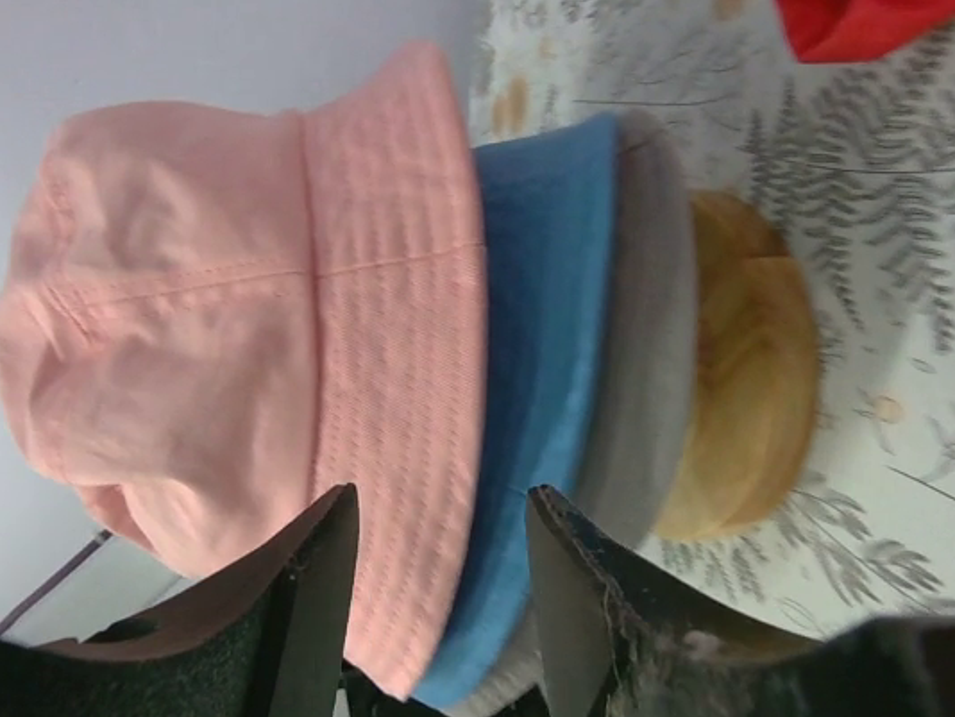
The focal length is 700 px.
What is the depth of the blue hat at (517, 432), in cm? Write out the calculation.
True size: about 16.7 cm
Edges: (490, 668), (552, 134)
Size in pixels = sqrt((552 - 490)^2 + (668 - 134)^2) = 538 px
Distance from the camera = focal length * true size / size in pixels = 700 * 16.7 / 538 = 21.7 cm
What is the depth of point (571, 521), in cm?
11.4
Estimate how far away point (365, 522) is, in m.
0.203
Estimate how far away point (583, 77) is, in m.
0.394
